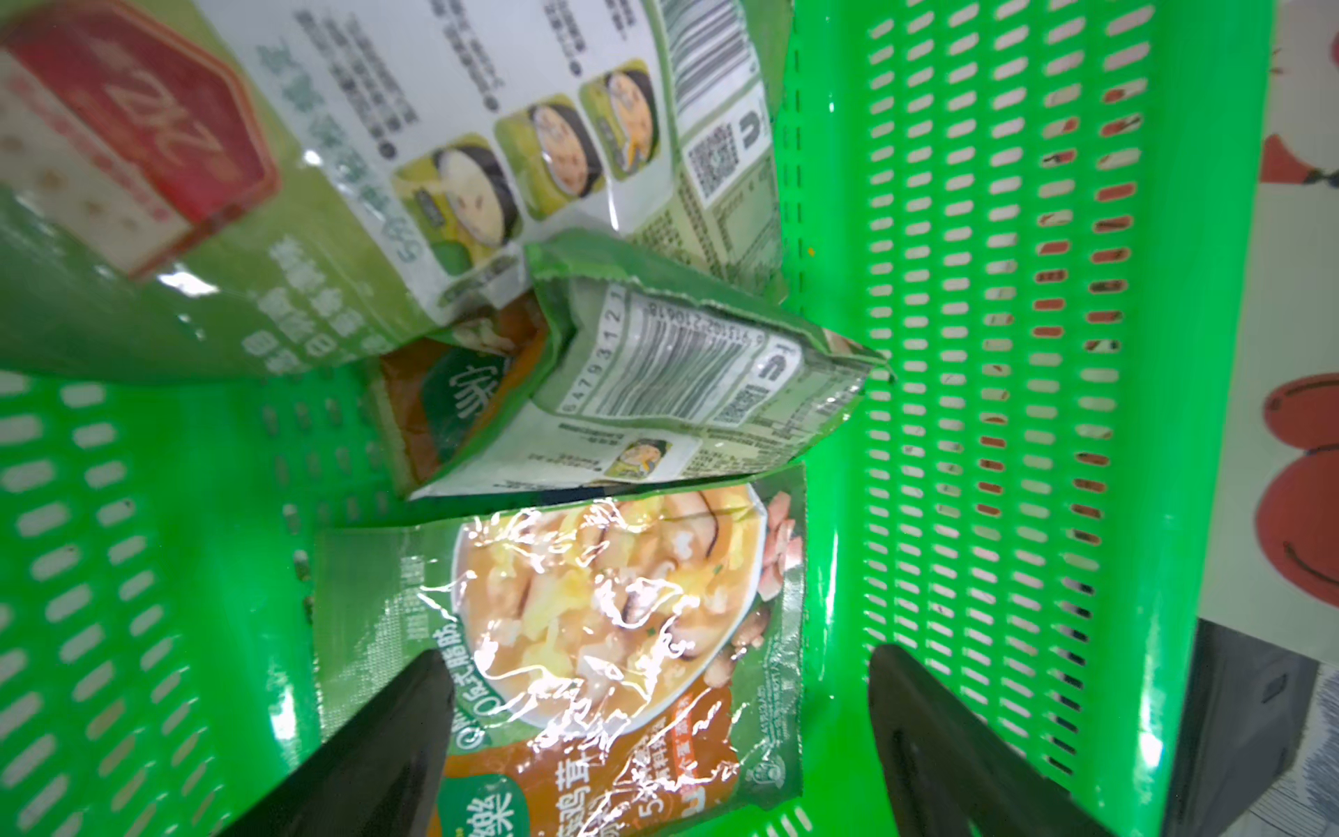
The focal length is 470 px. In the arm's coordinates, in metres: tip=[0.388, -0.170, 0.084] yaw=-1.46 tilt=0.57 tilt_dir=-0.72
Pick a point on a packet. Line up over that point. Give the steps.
Packet: at (611, 620)
Where the gripper would land: (590, 573)
Error right in the picture ≈ 0.006 m
Error up in the picture ≈ -0.016 m
Picture right, in the arm's axes = (cos(yaw), sin(yaw)) = (cos(-1.46), sin(-1.46)) = (0.111, -0.994)
Picture up, in the arm's axes = (-sin(yaw), cos(yaw)) = (0.994, 0.111)
Move = error right × picture right + error up × picture up = 0.006 × (0.111, -0.994) + (-0.016) × (0.994, 0.111) = (-0.015, -0.008) m
Goal = tip + move = (0.388, -0.170) + (-0.015, -0.008) = (0.373, -0.178) m
Distance to move = √((-0.015)² + (-0.008)²) = 0.017 m
Lined up already (within 0.02 m)? 0.017 < 0.02, so yes
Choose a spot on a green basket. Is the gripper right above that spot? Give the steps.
Green basket: at (1020, 149)
Where the gripper would land: (590, 573)
Error right in the picture ≈ 0.113 m
Error up in the picture ≈ 0.113 m
Picture right, in the arm's axes = (cos(yaw), sin(yaw)) = (cos(-1.46), sin(-1.46)) = (0.111, -0.994)
Picture up, in the arm's axes = (-sin(yaw), cos(yaw)) = (0.994, 0.111)
Move = error right × picture right + error up × picture up = 0.113 × (0.111, -0.994) + 0.113 × (0.994, 0.111) = (0.125, -0.100) m
Goal = tip + move = (0.388, -0.170) + (0.125, -0.100) = (0.513, -0.270) m
Distance to move = √(0.125² + (-0.100)²) = 0.160 m
Lined up (within 0.02 m)? 0.160 ≥ 0.02, so no
